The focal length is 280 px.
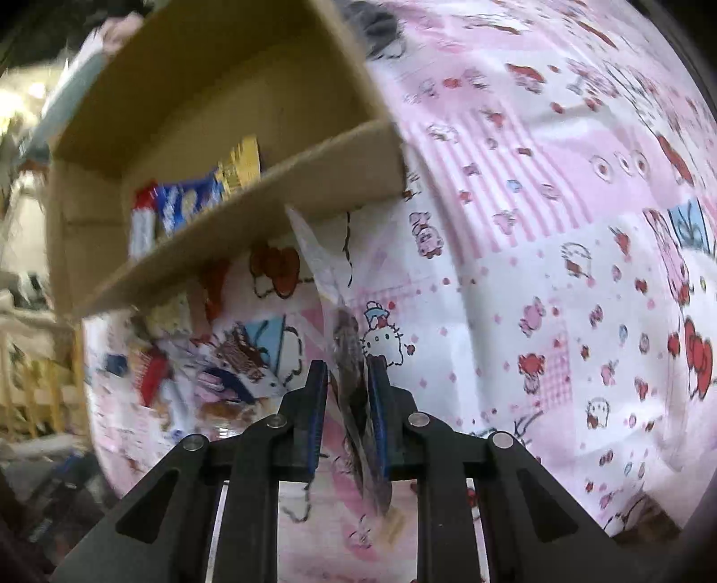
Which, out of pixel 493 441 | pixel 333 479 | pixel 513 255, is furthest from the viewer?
pixel 333 479

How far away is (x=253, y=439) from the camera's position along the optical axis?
0.225 feet

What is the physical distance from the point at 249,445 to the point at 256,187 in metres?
0.074

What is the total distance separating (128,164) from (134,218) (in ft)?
0.292

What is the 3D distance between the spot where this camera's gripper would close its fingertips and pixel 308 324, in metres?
0.045

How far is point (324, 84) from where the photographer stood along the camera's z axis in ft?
0.488

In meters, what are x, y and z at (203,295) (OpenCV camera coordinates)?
(-0.102, -0.002, 0.177)

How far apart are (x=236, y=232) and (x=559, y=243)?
15.8cm

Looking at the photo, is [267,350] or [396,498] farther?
[267,350]

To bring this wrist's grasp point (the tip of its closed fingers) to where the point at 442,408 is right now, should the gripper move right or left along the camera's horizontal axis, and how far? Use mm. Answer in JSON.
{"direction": "right", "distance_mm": 47}

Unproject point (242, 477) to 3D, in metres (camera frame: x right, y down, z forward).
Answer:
(-0.026, 0.044, 0.054)

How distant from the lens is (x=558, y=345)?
0.348ft

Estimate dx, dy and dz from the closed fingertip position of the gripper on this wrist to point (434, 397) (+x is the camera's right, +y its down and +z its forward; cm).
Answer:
(4.3, 1.3, -0.1)

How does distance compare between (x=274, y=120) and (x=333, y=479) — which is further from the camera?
(x=274, y=120)

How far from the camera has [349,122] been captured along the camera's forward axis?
0.149 m

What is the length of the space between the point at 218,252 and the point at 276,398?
0.310ft

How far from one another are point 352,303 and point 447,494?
11.5 centimetres

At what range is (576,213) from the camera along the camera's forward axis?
0.340 feet

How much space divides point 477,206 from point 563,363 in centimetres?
9.3

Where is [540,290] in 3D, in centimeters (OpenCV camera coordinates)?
(9.4, -0.4, 11.1)

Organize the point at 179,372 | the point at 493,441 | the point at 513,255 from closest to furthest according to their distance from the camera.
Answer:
the point at 493,441 → the point at 513,255 → the point at 179,372

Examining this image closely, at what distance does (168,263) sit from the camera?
0.119 m

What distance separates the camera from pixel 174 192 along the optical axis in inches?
6.57

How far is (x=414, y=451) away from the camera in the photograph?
69 mm

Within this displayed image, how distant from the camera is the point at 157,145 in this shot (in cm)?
19.5

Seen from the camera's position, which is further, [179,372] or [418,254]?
[179,372]

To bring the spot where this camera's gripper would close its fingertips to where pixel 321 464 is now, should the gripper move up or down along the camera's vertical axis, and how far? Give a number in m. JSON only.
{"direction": "down", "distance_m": 0.061}
